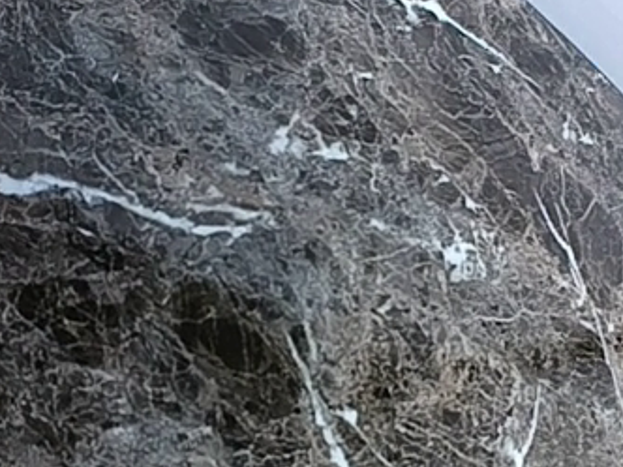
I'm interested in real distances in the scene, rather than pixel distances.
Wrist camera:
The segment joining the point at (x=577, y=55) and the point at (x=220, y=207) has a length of thirty-seven centimetres.
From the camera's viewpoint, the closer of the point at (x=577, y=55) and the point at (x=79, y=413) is the point at (x=79, y=413).
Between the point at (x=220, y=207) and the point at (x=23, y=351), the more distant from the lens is the point at (x=220, y=207).
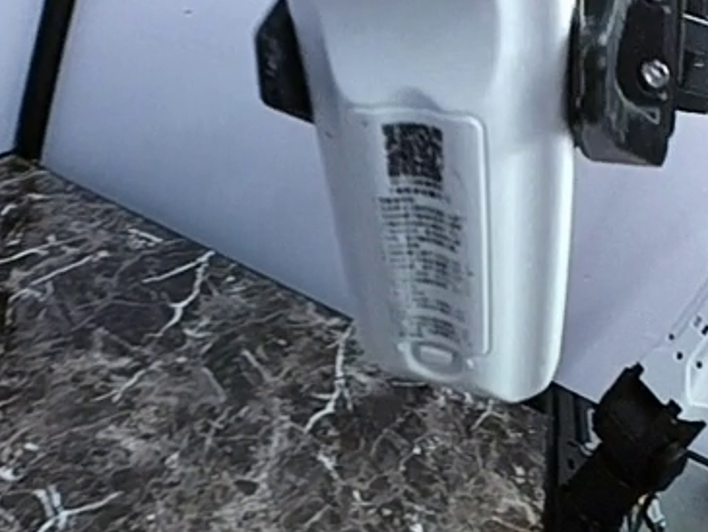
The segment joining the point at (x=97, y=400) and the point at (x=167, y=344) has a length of ten centimetres.
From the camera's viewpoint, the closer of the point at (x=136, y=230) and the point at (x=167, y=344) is the point at (x=167, y=344).
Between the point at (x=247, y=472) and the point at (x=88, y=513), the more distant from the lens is the point at (x=247, y=472).
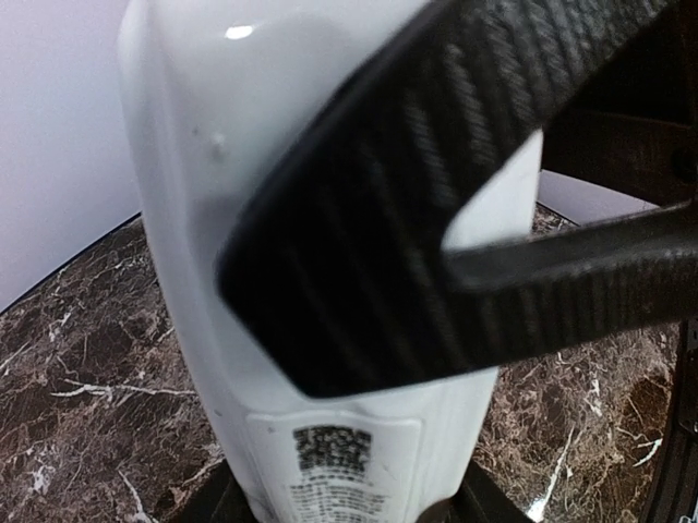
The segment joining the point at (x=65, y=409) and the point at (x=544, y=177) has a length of seventy-five centimetres.
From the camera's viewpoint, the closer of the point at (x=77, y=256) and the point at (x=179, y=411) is the point at (x=179, y=411).
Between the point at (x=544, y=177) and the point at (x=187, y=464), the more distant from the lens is the point at (x=544, y=177).
